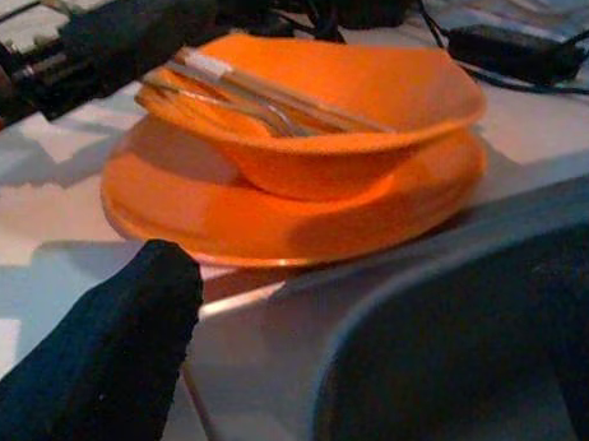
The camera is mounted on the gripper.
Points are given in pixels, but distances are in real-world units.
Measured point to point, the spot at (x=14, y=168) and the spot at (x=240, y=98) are 15 centimeters apart.
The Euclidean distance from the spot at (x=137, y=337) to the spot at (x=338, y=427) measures 15 centimeters.
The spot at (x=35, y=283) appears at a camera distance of 24 centimeters.
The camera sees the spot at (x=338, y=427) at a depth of 20 centimeters.
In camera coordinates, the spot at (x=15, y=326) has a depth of 22 centimeters.
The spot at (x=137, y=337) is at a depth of 7 centimeters.
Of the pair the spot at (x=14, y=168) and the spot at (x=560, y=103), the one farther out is the spot at (x=560, y=103).
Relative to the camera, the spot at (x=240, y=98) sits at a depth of 33 centimeters.
